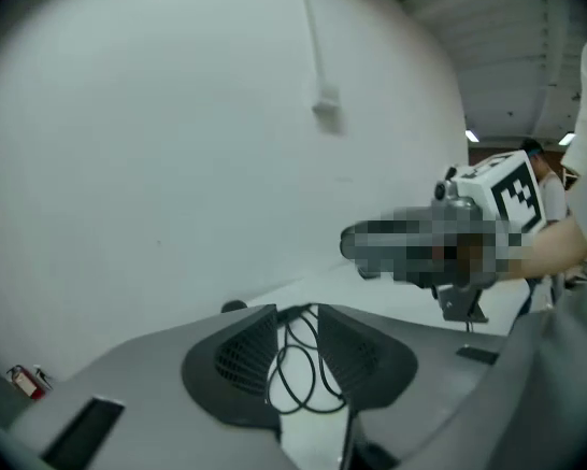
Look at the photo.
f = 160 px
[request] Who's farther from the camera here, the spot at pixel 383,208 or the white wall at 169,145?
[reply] The spot at pixel 383,208
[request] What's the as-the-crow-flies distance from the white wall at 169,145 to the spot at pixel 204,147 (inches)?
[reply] Approximately 3.6 inches
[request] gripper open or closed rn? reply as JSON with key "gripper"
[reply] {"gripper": "open"}
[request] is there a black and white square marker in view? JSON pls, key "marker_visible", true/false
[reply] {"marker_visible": true}
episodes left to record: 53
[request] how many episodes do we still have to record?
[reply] There are 53 episodes left to record.
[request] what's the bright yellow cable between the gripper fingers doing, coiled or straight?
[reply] The cable between the fingers is black, not yellow, and it's coiled in loops.
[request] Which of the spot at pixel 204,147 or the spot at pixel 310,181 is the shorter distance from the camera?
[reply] The spot at pixel 204,147
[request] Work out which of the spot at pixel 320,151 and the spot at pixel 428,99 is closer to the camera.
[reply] The spot at pixel 320,151
